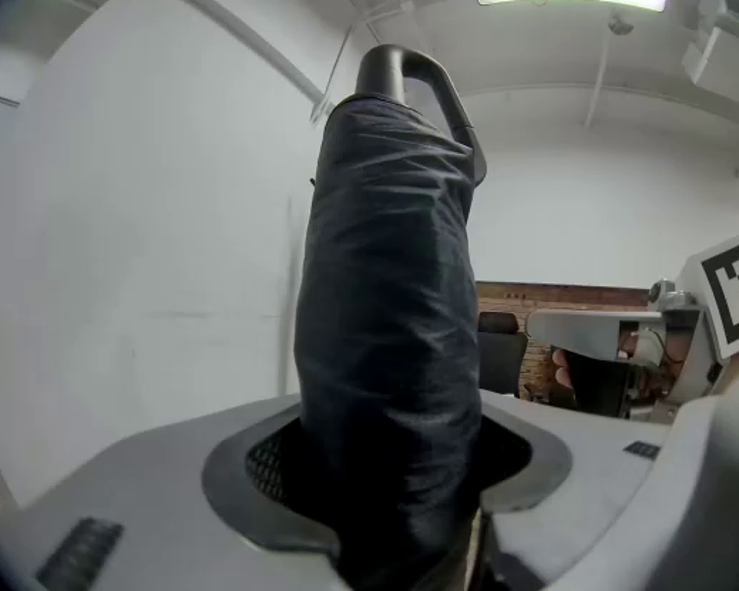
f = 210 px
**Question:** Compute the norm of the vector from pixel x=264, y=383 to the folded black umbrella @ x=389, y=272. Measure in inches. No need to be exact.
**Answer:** 40in.

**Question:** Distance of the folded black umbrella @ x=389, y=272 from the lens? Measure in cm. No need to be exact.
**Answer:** 6cm.

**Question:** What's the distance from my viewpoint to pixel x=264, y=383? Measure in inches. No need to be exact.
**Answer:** 34in.

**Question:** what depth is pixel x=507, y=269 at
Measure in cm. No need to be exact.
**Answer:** 171cm.

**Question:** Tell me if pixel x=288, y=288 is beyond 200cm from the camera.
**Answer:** No.

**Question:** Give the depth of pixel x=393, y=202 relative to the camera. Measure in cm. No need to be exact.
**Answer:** 6cm.

